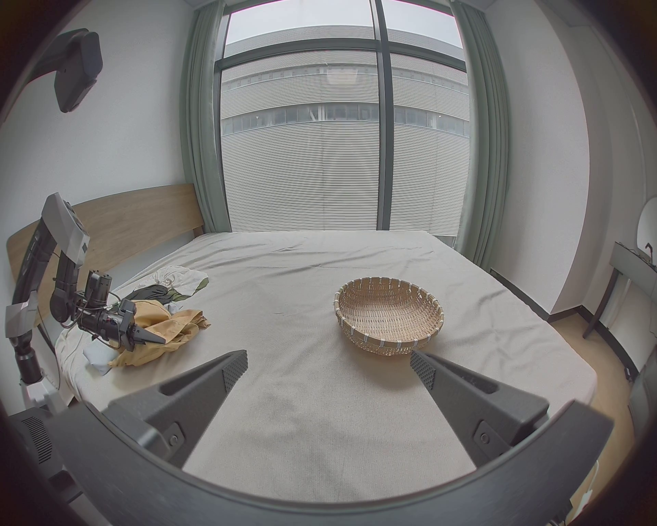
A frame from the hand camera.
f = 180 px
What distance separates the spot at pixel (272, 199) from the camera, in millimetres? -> Approximately 1431mm.
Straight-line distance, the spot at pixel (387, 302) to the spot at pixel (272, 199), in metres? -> Approximately 1.299m.
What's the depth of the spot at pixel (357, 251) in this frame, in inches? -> Approximately 37.7in.
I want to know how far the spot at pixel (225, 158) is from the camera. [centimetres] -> Approximately 129.3cm.
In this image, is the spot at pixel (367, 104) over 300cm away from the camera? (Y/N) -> N.
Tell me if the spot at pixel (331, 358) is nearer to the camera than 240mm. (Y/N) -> N.
